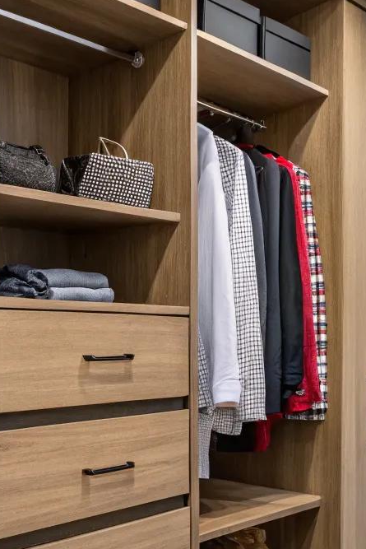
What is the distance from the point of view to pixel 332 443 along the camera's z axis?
2.36 meters

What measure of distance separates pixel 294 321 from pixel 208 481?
0.71 metres

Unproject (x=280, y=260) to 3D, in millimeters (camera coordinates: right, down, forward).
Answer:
(310, -38, 2325)

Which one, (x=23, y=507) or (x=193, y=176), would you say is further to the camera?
(x=193, y=176)

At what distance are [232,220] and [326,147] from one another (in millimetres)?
533

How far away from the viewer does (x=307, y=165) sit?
2538 mm

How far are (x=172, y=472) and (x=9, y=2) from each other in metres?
1.23

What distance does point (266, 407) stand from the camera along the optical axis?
2161 millimetres

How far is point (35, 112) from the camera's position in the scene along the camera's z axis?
211cm

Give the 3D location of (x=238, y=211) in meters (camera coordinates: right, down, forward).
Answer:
(0.16, -0.18, 2.16)

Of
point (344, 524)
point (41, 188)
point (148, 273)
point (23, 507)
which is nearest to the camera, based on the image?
point (23, 507)

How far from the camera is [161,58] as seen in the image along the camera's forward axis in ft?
6.47

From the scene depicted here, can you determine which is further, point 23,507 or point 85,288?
point 85,288

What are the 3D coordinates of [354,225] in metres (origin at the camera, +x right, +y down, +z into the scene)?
(0.57, -0.16, 2.49)

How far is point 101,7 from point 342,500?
1.66 meters

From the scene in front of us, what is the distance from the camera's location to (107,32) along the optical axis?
1939 mm

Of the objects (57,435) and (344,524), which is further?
(344,524)

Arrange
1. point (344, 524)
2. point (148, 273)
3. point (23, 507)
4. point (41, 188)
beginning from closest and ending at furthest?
point (23, 507)
point (41, 188)
point (148, 273)
point (344, 524)

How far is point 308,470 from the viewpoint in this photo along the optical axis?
241 cm

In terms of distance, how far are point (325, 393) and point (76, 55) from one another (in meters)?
1.32

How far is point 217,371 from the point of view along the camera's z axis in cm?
194

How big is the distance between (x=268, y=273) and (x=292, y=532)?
36.7 inches

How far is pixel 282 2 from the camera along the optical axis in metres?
2.54
